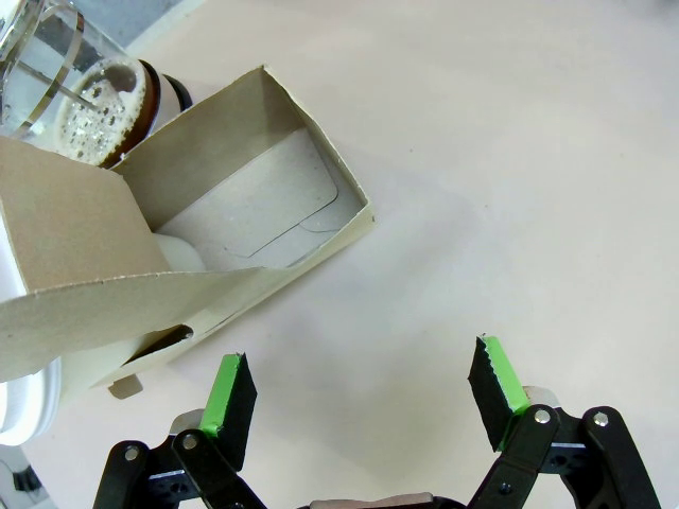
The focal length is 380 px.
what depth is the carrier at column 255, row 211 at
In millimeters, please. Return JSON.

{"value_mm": 253}

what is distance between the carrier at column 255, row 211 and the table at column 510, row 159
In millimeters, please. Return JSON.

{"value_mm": 174}

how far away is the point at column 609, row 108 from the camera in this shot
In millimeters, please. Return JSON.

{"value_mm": 221}

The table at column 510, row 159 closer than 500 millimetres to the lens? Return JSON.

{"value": true}

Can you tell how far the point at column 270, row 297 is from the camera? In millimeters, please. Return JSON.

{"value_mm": 248}

